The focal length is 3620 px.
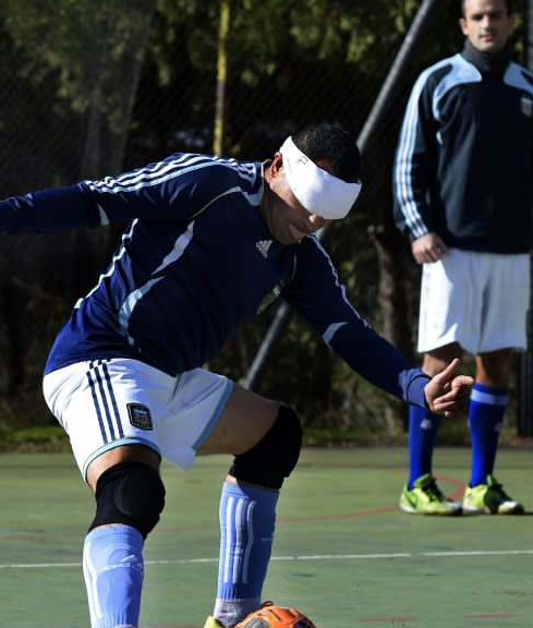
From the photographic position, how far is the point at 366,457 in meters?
21.8

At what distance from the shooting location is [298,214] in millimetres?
9063

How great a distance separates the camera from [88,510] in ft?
53.1

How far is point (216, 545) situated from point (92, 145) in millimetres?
8916

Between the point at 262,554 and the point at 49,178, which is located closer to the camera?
the point at 262,554

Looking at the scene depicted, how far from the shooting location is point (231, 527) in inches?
374

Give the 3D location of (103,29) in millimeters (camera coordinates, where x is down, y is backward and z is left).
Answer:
(-1763, -22472, 1015)

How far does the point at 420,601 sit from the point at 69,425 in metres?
2.48

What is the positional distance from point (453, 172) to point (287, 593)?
199 inches

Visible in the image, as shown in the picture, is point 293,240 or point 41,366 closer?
point 293,240

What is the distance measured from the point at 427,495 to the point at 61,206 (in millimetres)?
7256

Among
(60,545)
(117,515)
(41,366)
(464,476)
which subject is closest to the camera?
(117,515)

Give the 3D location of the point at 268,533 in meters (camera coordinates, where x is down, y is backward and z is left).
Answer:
(0.58, -9.56, -0.01)

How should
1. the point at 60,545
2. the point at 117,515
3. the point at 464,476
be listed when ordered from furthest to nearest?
the point at 464,476, the point at 60,545, the point at 117,515

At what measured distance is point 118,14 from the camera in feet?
74.0

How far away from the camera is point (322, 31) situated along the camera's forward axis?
2351cm

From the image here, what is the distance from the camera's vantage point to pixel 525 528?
15.1m

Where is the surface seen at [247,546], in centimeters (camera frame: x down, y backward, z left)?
(61, -951, 5)

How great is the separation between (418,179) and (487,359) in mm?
964

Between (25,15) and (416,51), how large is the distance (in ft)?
7.89

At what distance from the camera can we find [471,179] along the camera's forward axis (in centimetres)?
1608

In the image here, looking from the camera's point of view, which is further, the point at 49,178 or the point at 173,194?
the point at 49,178

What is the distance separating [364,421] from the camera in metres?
24.4
